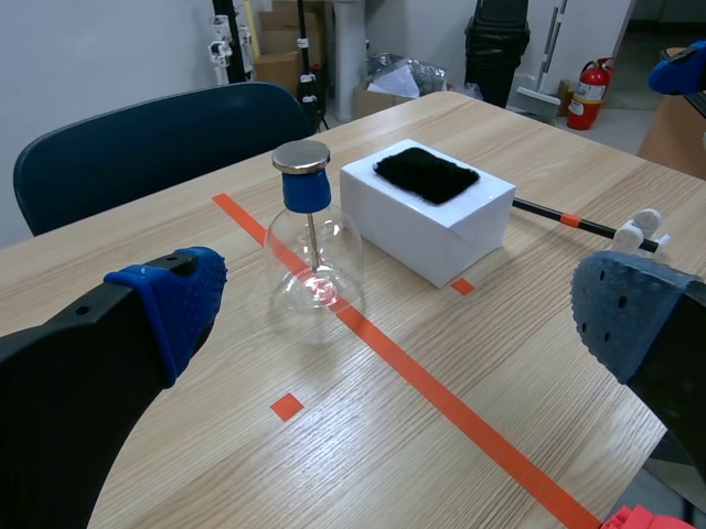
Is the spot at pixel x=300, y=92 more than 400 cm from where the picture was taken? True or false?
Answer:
False
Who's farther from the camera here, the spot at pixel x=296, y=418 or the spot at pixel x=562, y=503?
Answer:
The spot at pixel x=296, y=418
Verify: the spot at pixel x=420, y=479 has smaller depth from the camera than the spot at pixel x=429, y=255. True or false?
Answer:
True
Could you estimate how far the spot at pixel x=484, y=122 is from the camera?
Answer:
75.0 cm
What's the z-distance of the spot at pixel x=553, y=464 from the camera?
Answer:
31.5 cm
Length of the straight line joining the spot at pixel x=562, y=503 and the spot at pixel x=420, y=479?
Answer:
9.7 cm
